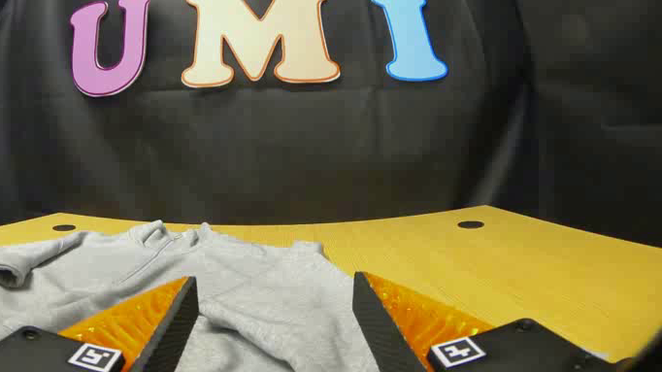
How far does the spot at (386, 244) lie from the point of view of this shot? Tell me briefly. Close to 0.507 m.
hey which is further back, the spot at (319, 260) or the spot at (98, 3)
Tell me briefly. The spot at (98, 3), I'd say.
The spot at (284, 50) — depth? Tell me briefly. Roughly 0.647 m.
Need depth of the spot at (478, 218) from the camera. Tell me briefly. 0.615 m or so.
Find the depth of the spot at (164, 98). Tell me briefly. Roughly 0.618 m.
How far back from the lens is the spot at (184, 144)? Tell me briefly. About 0.646 m from the camera.
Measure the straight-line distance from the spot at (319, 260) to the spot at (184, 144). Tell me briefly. Close to 0.453 m.
